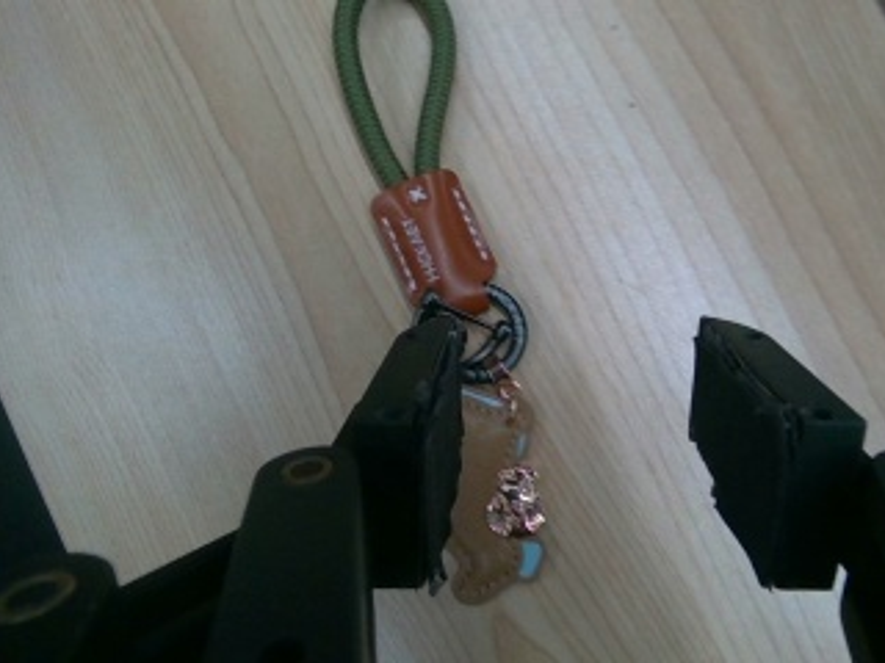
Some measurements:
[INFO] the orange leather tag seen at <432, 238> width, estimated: 2.4 centimetres
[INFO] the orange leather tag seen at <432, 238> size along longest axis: 3.8 centimetres
